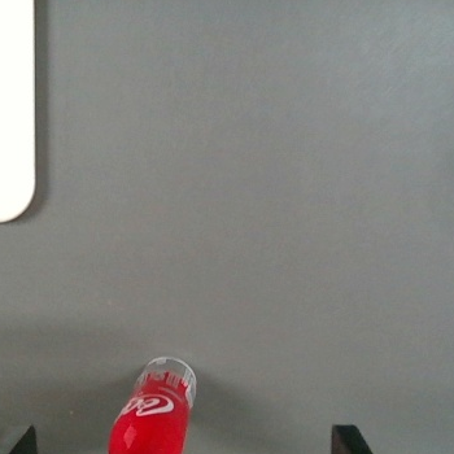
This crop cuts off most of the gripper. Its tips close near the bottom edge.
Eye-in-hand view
Q: Left of the end effector or right of it, where's the bottle?
A: Easy: left.
Q: How much up or down, in gripper terms, separates the jaws' aim from the bottle?
A: Just 81 mm down.
Q: How far is the bottle in front of your fingers, counting only the direction they point?
A: Roughly 154 mm.
